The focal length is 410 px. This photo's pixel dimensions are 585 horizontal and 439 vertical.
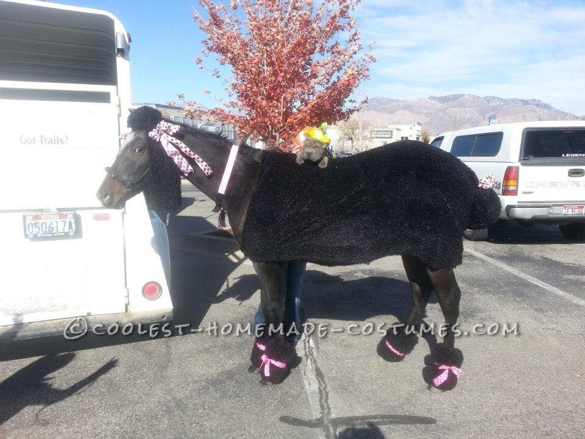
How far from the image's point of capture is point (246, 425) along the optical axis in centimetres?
265

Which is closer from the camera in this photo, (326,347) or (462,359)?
(462,359)

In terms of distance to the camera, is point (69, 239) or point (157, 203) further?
point (69, 239)

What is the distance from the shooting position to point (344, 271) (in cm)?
611

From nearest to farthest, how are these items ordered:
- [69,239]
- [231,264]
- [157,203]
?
[157,203] → [69,239] → [231,264]

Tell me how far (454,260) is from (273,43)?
234 inches

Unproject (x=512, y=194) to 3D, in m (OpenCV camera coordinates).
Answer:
(3.98, -0.45, 7.36)

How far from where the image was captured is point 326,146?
9.87 feet

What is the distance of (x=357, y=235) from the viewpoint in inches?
109

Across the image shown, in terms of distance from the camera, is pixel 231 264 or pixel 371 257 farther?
pixel 231 264

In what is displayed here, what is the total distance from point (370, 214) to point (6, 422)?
2.74 metres

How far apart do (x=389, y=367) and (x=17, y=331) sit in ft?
9.58

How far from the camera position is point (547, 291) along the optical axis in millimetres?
5223

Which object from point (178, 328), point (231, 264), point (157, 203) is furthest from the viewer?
point (231, 264)

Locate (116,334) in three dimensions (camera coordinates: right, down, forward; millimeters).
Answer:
(-1692, 1105, 3926)

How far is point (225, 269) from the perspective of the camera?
20.2ft

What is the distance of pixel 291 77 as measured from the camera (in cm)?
755

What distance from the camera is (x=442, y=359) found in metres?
3.04

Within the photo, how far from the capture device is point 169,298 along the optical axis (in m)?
3.57

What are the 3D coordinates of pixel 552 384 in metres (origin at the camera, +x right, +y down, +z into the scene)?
(1.97, 1.25, 3.09)

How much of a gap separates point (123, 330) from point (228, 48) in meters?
5.80

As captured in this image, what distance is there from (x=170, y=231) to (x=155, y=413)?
635 centimetres

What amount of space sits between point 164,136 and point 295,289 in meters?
1.71
